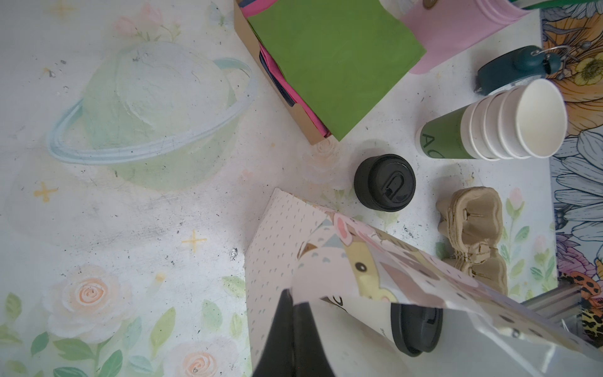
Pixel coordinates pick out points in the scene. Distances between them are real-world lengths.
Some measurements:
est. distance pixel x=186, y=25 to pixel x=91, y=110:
16.6 cm
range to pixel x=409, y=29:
34.7 cm
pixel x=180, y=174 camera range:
30.4 cm
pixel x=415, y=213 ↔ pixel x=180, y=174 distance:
41.4 cm
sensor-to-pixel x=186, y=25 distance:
30.4 cm
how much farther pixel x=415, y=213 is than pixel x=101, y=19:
12.7 cm
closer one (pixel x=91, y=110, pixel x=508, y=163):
Pixel x=91, y=110
